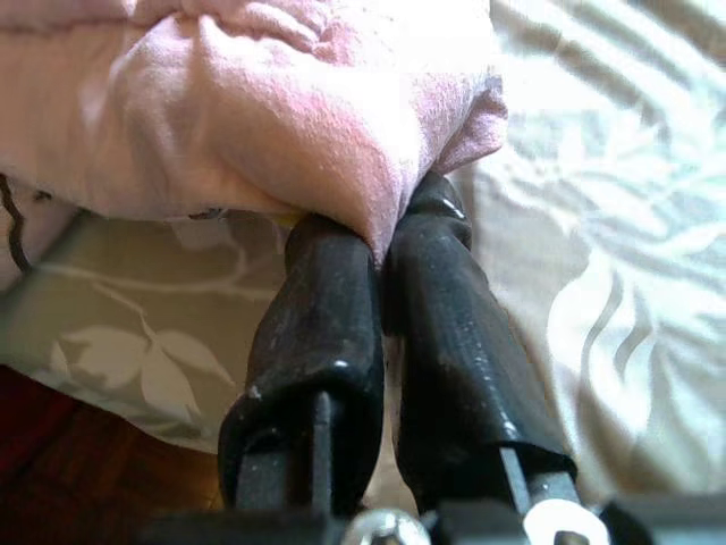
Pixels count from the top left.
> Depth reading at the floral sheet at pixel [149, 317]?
That's 20.6 cm.
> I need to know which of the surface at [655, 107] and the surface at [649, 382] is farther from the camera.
It's the surface at [655, 107].
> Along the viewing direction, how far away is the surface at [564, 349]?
The depth is 18.7 cm.
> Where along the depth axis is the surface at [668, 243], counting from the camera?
It's roughly 20.5 cm from the lens.
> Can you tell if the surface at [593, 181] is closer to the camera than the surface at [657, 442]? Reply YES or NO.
NO.
